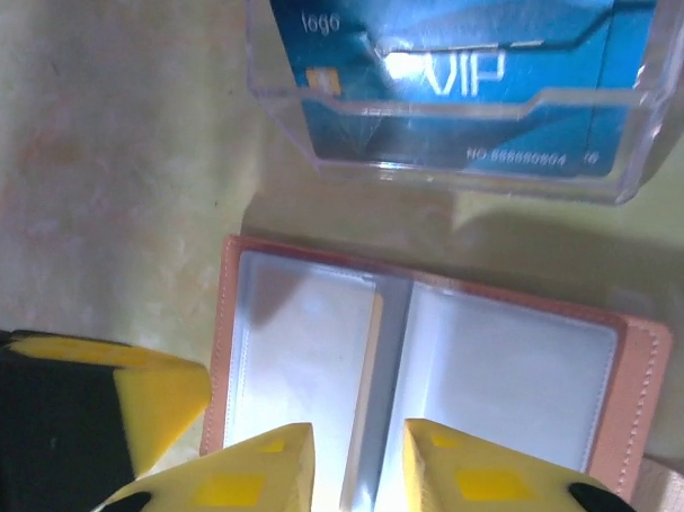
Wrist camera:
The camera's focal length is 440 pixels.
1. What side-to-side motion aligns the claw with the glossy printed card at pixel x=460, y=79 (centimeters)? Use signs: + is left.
-2.7
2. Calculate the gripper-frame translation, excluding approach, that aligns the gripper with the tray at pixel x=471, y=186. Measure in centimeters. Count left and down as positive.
-3.8, -3.7
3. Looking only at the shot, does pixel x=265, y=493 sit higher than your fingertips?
no
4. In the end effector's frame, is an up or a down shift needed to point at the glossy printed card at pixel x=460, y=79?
up
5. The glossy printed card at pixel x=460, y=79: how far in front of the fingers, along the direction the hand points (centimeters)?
5.7
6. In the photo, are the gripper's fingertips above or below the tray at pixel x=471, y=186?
below
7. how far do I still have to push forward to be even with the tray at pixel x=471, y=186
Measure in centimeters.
7.4
